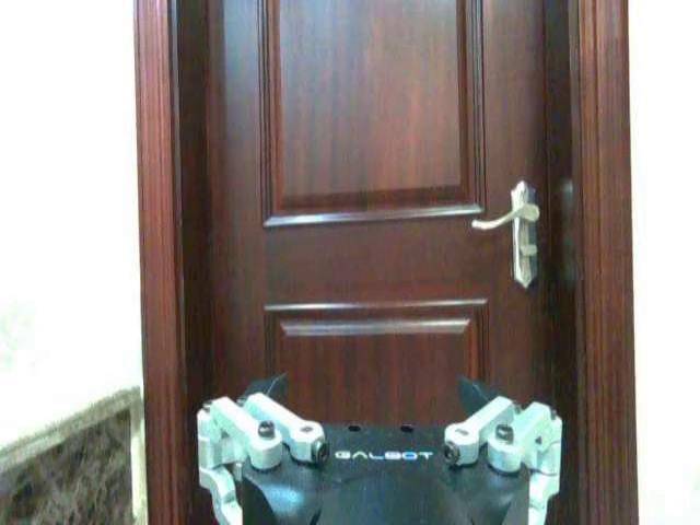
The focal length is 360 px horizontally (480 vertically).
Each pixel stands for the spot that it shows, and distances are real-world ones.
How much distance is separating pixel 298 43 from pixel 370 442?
709mm

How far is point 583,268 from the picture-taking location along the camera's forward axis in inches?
21.76

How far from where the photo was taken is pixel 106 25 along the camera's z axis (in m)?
0.661

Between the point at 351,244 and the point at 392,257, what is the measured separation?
82 millimetres

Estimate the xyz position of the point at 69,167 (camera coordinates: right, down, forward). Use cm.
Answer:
(-55.4, -13.7, 66.2)

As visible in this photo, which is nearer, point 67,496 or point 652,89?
point 67,496

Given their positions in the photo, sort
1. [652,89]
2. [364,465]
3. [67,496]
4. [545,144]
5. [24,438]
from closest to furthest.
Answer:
[364,465], [24,438], [67,496], [652,89], [545,144]

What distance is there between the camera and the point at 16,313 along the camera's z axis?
649mm

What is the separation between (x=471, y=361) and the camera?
0.668 m

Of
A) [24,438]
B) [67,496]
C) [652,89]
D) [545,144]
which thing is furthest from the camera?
[545,144]

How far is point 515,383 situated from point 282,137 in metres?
0.577

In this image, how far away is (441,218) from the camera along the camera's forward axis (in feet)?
2.216

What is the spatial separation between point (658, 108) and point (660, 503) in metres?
0.456

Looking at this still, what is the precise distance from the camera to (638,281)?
0.546m

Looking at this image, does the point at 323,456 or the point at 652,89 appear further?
the point at 652,89

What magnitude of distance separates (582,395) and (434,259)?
0.290 m

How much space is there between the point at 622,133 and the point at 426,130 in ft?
1.020

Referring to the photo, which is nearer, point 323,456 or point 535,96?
point 323,456

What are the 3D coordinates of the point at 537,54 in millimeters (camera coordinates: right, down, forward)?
(332, -293, 654)

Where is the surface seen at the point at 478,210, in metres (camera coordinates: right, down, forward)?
(0.226, -0.077, 0.668)

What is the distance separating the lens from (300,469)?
0.120 metres

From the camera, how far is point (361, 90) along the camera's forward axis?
695 mm

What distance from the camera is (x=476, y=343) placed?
0.667m
